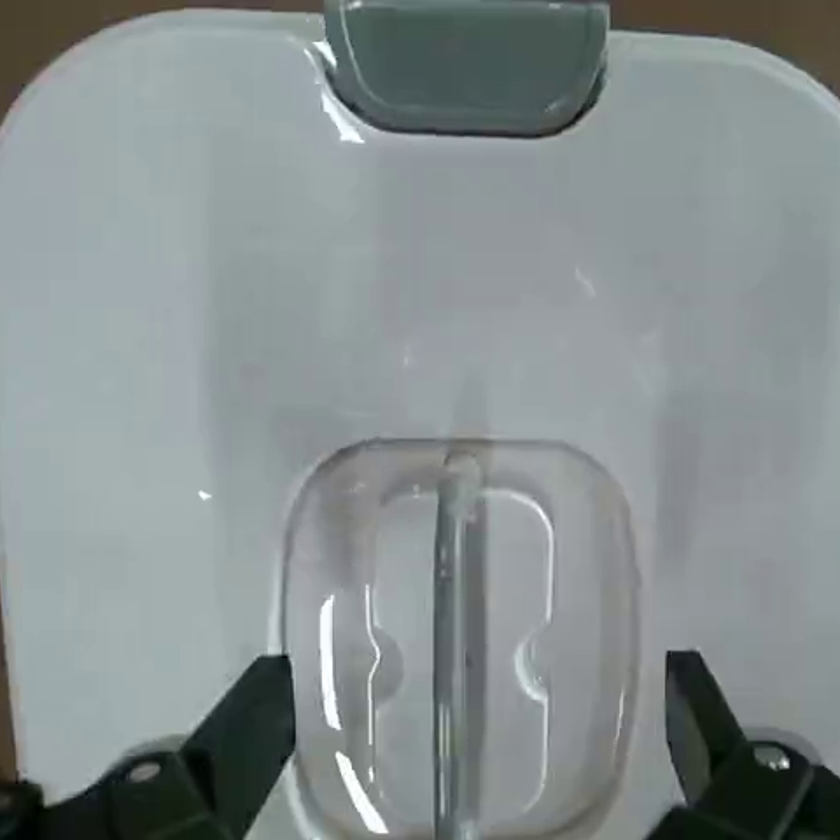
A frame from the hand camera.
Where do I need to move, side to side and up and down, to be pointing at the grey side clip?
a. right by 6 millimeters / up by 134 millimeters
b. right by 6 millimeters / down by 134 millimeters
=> a
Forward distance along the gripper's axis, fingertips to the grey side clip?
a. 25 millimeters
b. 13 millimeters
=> b
